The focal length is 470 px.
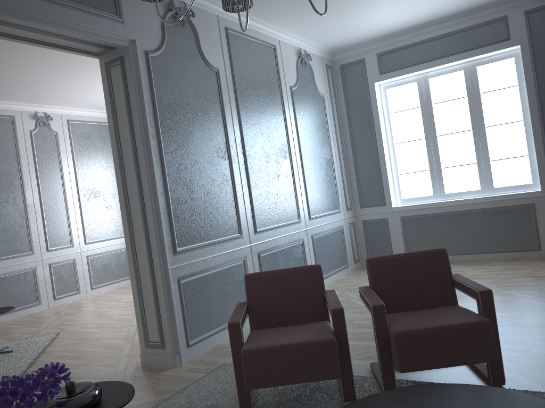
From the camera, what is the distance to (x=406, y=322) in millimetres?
2248

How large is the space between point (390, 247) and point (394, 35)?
8.35 feet

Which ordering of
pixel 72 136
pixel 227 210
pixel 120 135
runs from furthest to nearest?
1. pixel 72 136
2. pixel 227 210
3. pixel 120 135

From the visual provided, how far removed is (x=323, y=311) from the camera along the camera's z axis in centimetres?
262

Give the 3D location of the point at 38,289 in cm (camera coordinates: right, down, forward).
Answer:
(-306, 123, 617)

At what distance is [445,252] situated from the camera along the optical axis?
2617 mm

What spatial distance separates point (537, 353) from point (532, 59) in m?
3.48

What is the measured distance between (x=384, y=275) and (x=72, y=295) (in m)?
5.31

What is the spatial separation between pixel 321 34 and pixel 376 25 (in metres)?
0.60

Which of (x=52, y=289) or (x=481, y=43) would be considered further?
(x=52, y=289)

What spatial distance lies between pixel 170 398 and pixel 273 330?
71 cm

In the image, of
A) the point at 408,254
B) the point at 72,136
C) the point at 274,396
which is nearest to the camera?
the point at 274,396

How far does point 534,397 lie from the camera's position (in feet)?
5.28

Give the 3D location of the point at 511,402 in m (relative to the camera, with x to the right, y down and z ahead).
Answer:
(0.81, 0.70, 1.59)

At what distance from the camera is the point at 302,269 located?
268cm

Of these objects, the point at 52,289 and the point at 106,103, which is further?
the point at 52,289

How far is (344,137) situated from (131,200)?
3.46 metres

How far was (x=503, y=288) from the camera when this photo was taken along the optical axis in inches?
157

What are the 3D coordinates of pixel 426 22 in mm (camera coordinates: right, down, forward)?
(1729, -1953, 5295)

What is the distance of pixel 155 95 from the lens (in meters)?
3.31

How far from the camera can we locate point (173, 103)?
346 cm

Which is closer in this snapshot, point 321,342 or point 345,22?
point 321,342

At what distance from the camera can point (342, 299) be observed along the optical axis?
4.42 metres
